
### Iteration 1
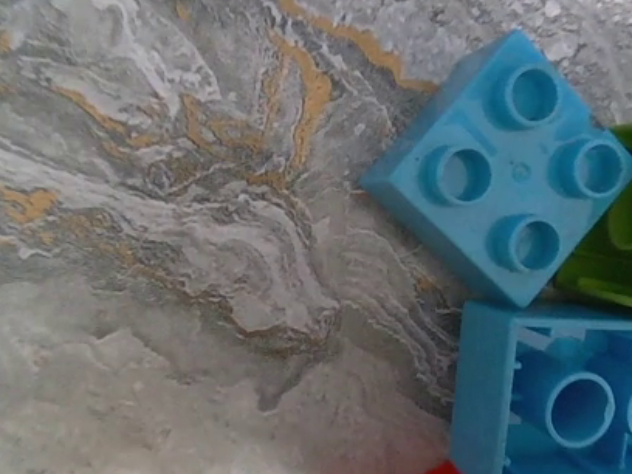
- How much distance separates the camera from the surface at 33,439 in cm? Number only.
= 10.4

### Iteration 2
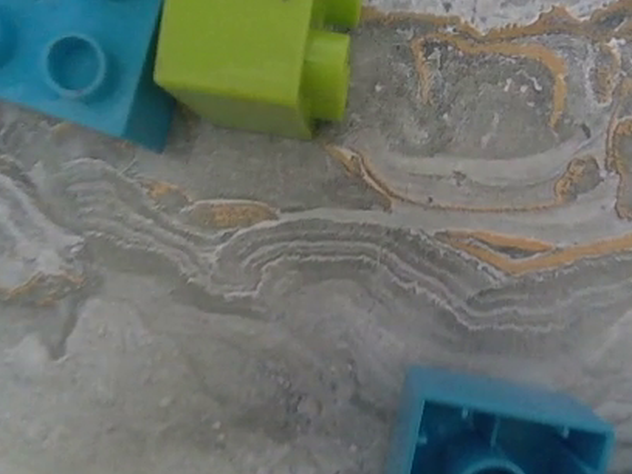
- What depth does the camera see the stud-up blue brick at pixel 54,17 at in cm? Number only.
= 9.7
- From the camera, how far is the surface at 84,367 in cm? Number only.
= 11.7
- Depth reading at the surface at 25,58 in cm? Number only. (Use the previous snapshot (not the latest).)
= 10.1
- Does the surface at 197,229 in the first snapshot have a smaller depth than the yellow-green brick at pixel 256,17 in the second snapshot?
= nope

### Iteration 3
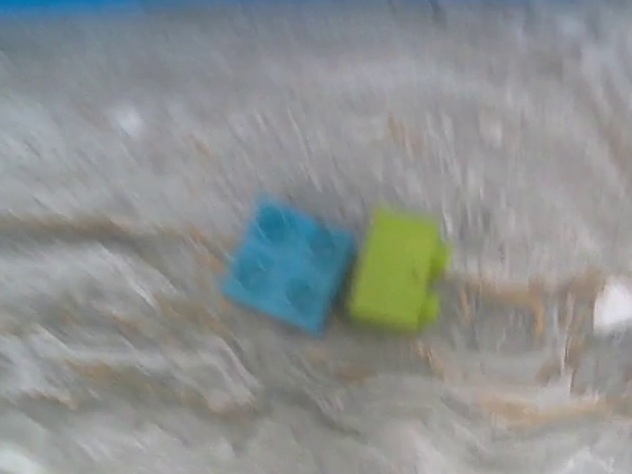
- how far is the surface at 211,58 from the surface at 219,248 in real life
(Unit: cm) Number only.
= 6.9

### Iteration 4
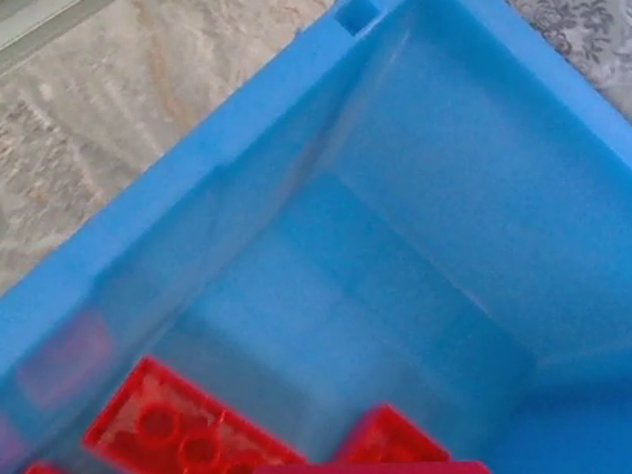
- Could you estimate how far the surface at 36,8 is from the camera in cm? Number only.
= 27.3
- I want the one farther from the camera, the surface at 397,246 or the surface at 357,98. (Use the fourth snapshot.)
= surface at 397,246
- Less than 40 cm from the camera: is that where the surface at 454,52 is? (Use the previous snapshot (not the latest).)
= yep
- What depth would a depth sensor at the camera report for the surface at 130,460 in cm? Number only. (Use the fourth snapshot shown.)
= 19.0
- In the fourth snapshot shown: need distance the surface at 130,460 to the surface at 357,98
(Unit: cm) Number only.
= 13.5
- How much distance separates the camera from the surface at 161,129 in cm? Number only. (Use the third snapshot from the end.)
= 11.1
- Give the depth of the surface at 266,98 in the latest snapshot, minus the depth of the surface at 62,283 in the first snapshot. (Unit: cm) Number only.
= 3.5
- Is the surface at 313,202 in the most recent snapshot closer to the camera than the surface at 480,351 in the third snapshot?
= nope
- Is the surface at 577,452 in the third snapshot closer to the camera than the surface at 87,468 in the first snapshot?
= nope
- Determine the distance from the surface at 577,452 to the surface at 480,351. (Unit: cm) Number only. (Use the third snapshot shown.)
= 4.5
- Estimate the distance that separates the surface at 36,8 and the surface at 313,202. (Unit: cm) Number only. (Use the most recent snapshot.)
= 14.4
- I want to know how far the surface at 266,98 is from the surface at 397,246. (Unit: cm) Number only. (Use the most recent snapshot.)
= 12.8
